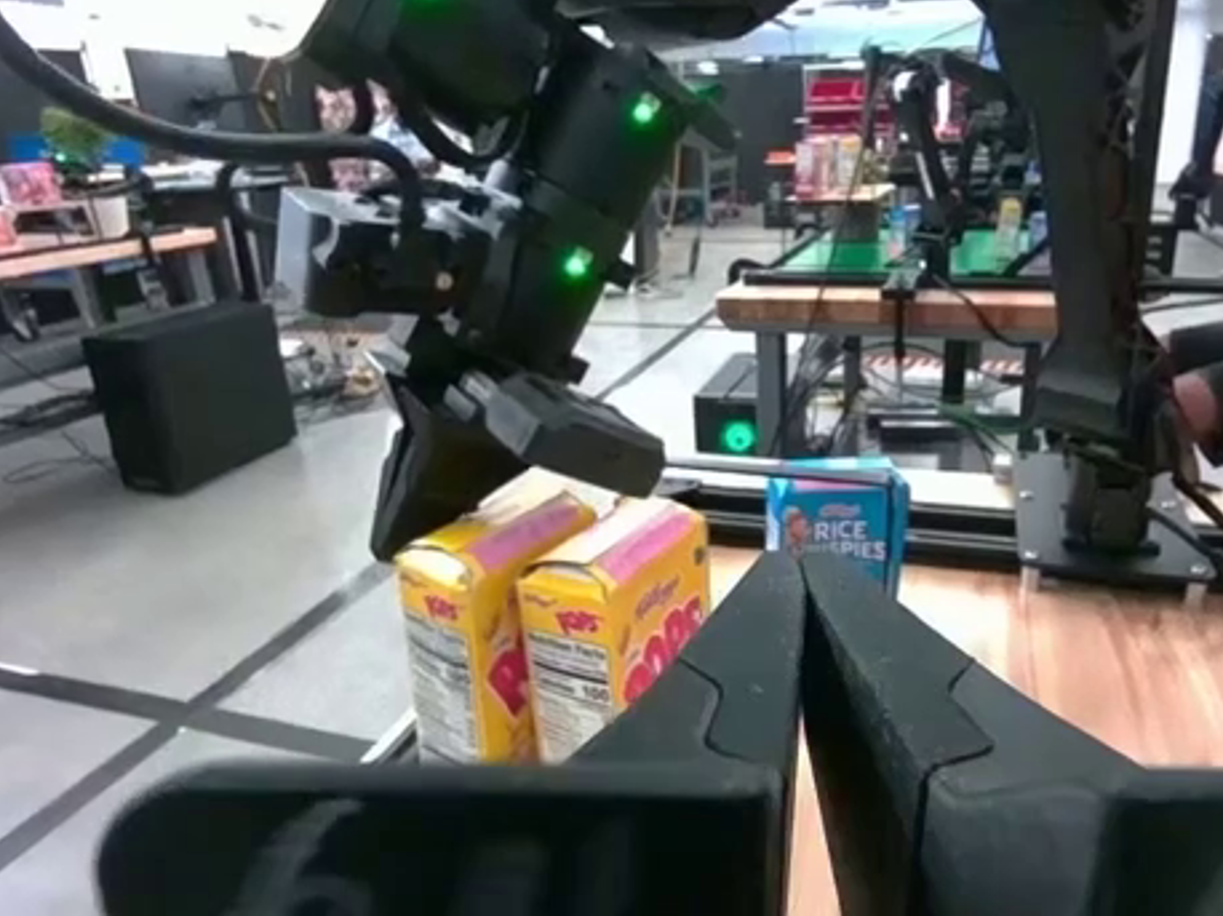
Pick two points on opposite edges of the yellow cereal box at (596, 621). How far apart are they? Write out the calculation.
Physical size ≈ 9.0 cm
Endpoints: (532, 676), (707, 528)
Size in the image = √((707 - 532)² + (676 - 528)²) = 229 px
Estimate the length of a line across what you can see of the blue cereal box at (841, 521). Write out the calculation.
Physical size ≈ 7.9 cm
Endpoints: (768, 513), (906, 529)
Size in the image = √((906 - 768)² + (529 - 513)²) = 139 px
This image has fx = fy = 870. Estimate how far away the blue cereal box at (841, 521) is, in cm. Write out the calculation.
Distance = focal length · physical size / size in the image = 870 · 7.9 / 139 = 49.4 cm
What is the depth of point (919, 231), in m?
1.827
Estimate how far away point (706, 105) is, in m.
0.320
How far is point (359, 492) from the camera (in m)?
3.018
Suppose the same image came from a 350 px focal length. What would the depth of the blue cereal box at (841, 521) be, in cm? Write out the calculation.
Distance = focal length · physical size / size in the image = 350 · 7.9 / 139 = 19.9 cm
